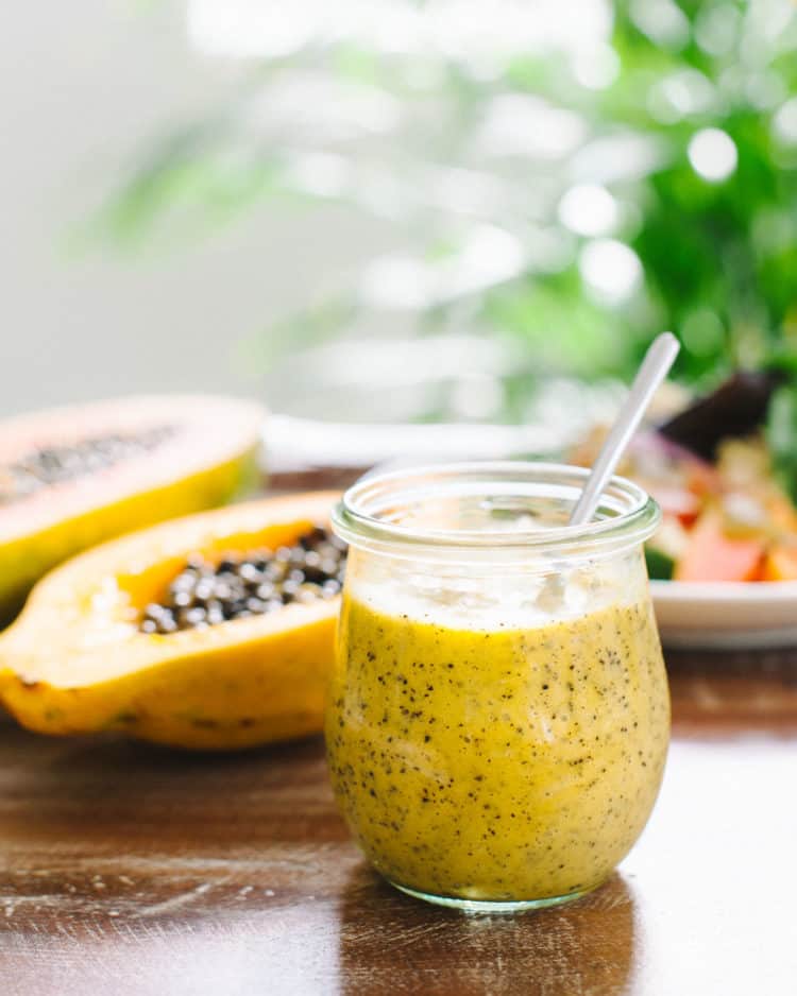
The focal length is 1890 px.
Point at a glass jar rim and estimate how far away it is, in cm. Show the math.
Location: (491, 483)
Edges: (335, 509), (660, 512)
Size in the image = √((660 - 335)² + (512 - 509)²) = 325 px
Real size ≈ 7.0 cm
Distance = focal length × real size / size in the image = 1890 × 7.0 / 325 = 40.7 cm
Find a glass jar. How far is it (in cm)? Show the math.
Location: (495, 683)
Edges: (489, 463), (502, 909)
Size in the image = √((502 - 489)² + (909 - 463)²) = 446 px
Real size ≈ 9.1 cm
Distance = focal length × real size / size in the image = 1890 × 9.1 / 446 = 38.6 cm
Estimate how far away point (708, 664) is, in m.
0.534
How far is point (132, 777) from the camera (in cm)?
47.2
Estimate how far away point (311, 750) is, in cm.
48.8
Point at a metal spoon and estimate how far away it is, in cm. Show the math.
Location: (627, 424)
Edges: (576, 524), (672, 335)
Size in the image = √((672 - 576)² + (524 - 335)²) = 212 px
Real size ≈ 4.6 cm
Distance = focal length × real size / size in the image = 1890 × 4.6 / 212 = 41.0 cm
